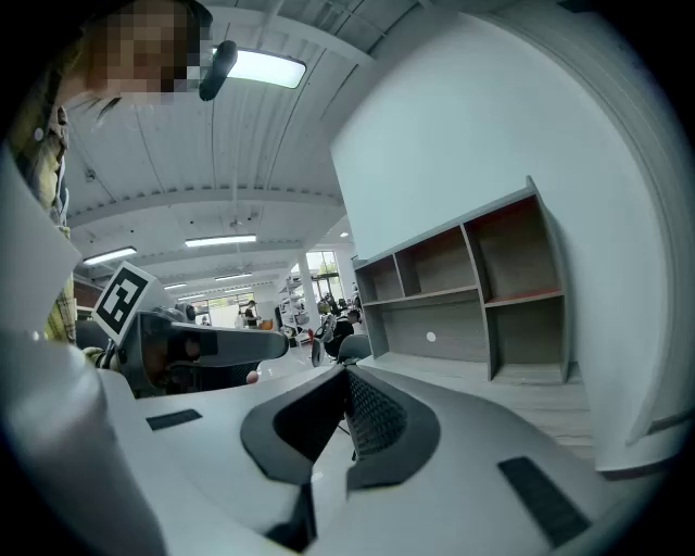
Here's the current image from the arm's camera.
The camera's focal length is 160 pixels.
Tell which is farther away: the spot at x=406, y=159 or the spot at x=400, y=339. The spot at x=400, y=339
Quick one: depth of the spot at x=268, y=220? 9.6 feet
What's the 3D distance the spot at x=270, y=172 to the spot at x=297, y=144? 1.8 feet
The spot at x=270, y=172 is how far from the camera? 6.1 feet
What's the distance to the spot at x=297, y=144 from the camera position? 5.1 feet
